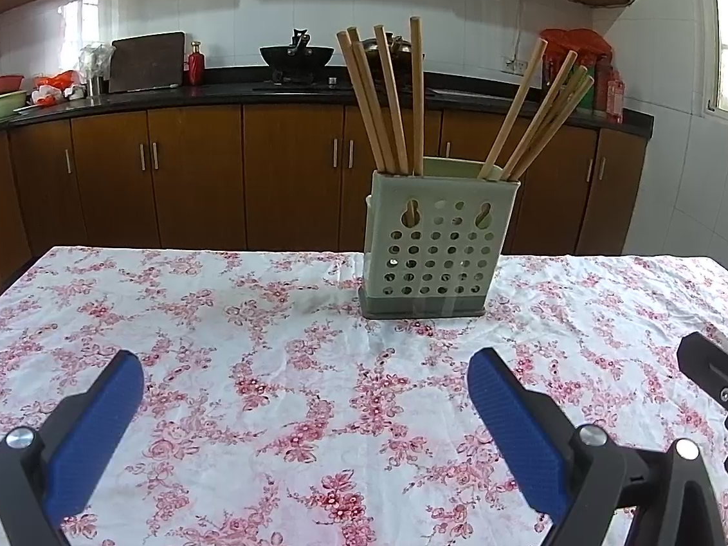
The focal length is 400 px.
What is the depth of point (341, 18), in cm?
171.7
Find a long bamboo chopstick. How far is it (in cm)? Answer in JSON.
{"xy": [518, 100], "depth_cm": 25.6}
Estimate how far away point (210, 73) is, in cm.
181.6
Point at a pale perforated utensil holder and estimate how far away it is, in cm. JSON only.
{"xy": [429, 268], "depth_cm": 34.7}
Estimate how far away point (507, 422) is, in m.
0.08
